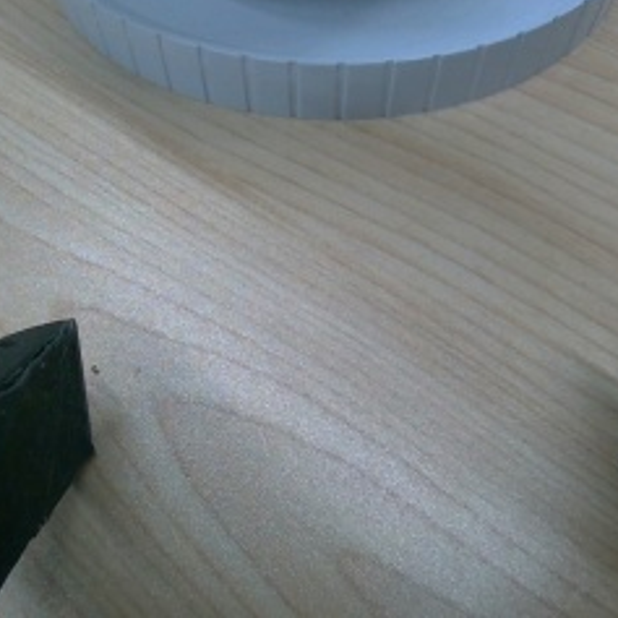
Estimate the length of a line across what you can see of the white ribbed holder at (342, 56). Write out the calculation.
Actual span ≈ 10.9 cm
Edges: (108, 56), (561, 56)
Span in the image = 561 - 108 = 453 px
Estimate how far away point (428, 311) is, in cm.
10.7
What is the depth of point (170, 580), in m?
0.086
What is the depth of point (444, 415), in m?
0.098
